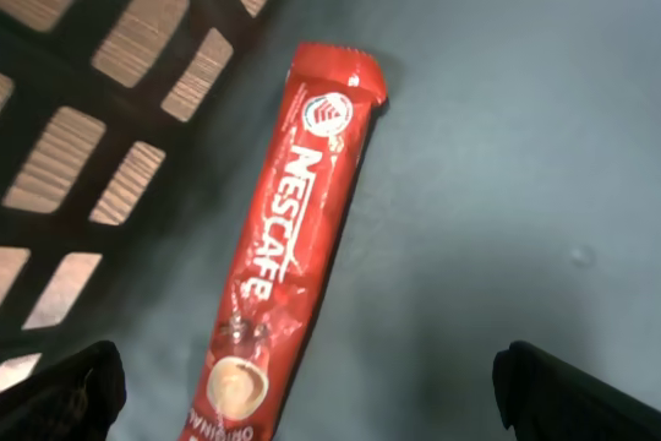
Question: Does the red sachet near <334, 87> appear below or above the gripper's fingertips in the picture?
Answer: above

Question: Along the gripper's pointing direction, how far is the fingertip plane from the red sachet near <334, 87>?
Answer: 48 mm

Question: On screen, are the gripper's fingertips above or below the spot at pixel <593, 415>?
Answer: above

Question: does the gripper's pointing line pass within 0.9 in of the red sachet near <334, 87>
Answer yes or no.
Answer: no

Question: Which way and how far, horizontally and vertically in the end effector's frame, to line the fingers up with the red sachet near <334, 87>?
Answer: 6 mm right, then 57 mm up

